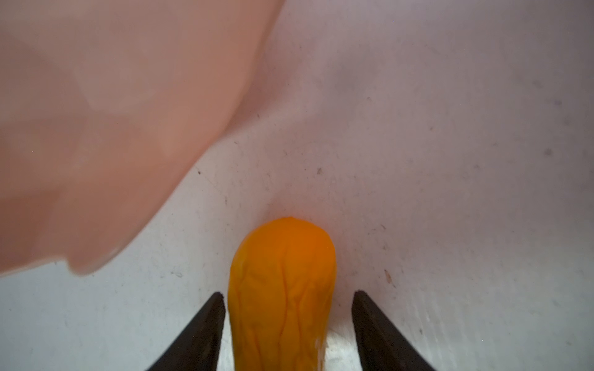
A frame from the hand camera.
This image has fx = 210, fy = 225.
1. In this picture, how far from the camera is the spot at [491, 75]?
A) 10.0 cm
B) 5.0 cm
A
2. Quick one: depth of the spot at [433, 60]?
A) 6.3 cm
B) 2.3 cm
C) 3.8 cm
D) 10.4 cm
D
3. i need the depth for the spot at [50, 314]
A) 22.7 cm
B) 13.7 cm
B
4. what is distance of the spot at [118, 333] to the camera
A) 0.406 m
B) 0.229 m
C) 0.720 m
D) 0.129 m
D
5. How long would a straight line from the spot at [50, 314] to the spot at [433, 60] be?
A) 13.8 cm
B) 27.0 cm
B
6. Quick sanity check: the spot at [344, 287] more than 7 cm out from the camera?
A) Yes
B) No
A
